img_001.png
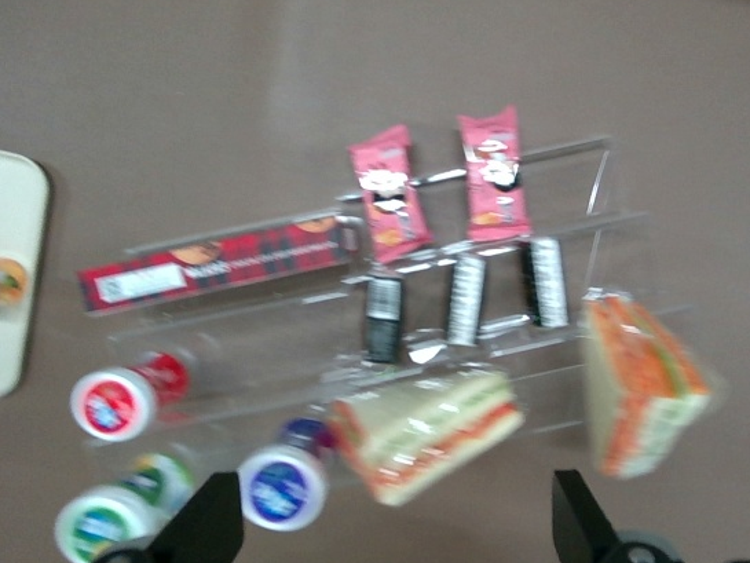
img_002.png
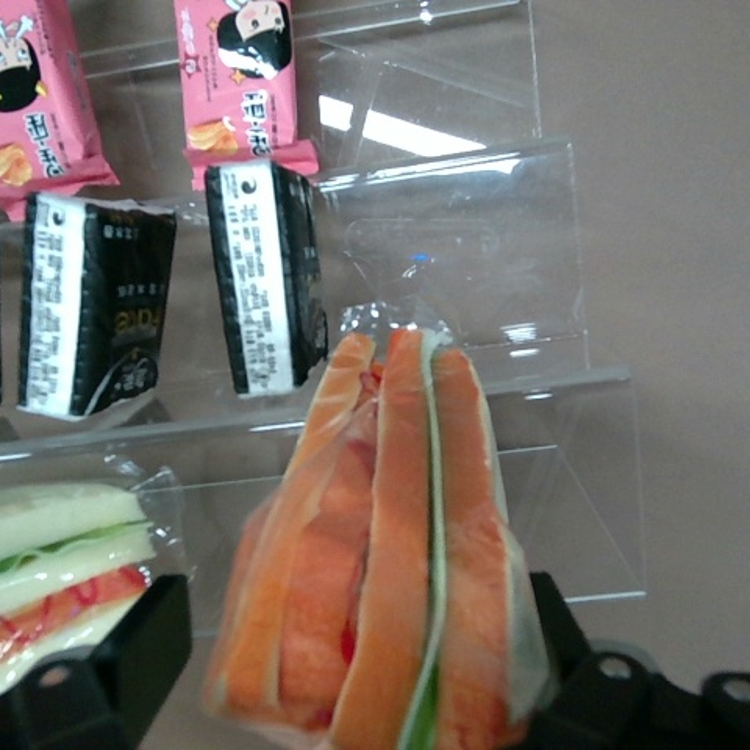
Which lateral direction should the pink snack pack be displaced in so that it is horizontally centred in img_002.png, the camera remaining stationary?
right

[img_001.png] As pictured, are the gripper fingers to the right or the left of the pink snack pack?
left

